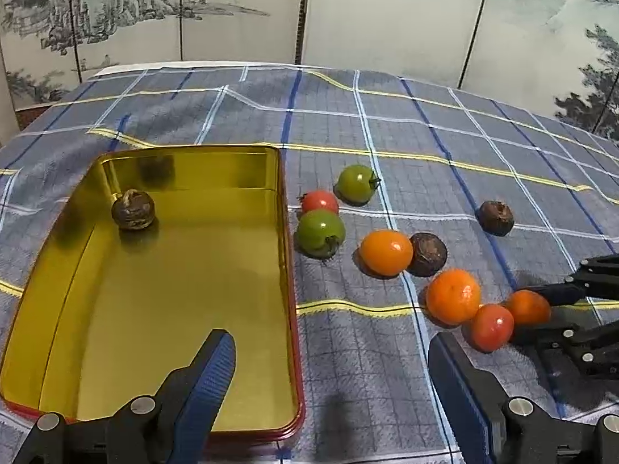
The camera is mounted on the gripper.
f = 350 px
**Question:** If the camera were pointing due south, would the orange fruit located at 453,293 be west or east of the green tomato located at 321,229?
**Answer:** West.

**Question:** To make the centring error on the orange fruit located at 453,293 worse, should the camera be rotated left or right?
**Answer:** Left.

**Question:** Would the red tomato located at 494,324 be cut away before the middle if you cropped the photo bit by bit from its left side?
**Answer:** No.

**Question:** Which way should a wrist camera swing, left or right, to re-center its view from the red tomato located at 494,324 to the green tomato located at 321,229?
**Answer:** Left.

